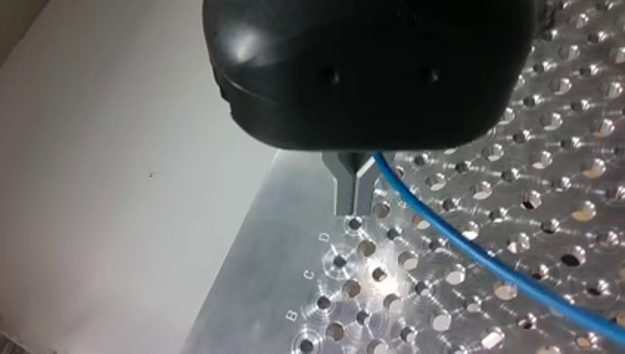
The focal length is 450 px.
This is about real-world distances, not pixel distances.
What distance separates the spot at pixel column 3, row 167 from the spot at pixel column 71, row 137?
About 0.30 m
the spot at pixel column 3, row 167 further from lens than the spot at pixel column 221, row 136
Answer yes or no.
Yes
Please tell me the depth of the spot at pixel column 71, row 137 as seen from the camera.
About 1.48 m
From this vantage point, how far off is the spot at pixel column 46, row 257?
About 1.27 m
